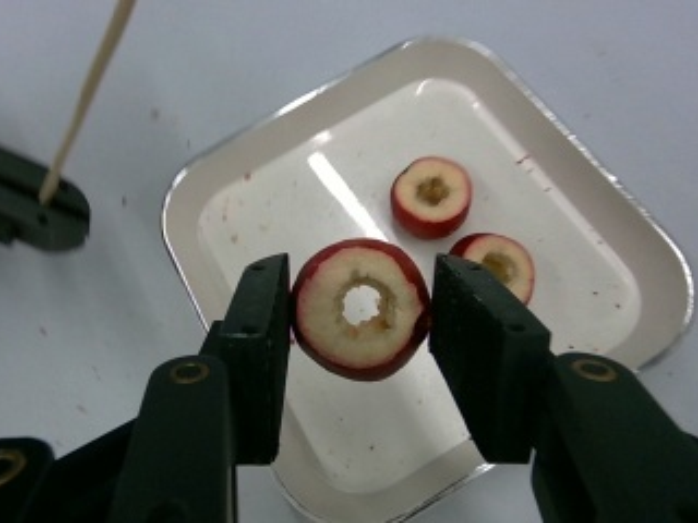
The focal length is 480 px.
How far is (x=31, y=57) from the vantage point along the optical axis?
245 mm

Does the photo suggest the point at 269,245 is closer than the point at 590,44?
Yes

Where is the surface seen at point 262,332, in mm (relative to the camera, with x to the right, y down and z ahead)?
(-13, 10, 69)

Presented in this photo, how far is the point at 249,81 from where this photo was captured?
0.23 metres

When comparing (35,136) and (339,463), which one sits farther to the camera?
(35,136)

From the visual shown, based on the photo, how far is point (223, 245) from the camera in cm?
19.3

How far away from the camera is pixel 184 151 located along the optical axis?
214mm

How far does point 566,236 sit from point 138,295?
170 mm

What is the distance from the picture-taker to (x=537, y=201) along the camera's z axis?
0.613ft

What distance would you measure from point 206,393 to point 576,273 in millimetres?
154

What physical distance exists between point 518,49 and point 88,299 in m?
0.22

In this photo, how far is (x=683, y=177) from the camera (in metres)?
0.19

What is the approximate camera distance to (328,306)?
0.08 meters

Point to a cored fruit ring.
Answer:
(363, 308)

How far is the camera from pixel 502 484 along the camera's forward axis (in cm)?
15.8

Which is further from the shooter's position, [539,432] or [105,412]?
[105,412]

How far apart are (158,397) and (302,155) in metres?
0.16

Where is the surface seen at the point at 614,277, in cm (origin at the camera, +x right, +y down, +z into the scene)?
(9.4, 0.6, 17.4)
